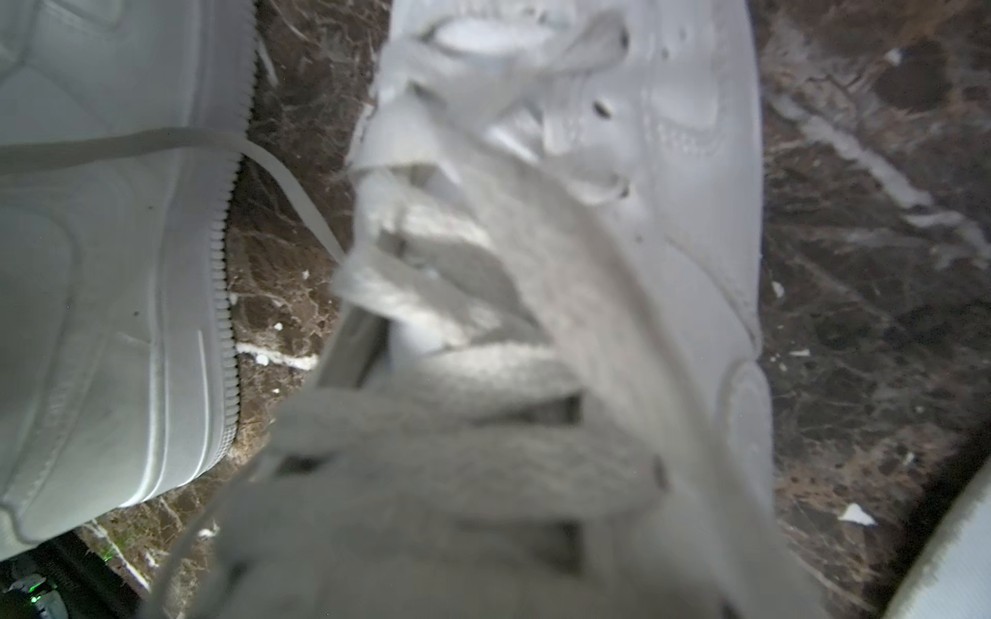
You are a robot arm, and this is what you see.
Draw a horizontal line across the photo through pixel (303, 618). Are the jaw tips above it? yes
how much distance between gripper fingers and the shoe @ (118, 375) 15.4cm
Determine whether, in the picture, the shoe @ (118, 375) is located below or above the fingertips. above
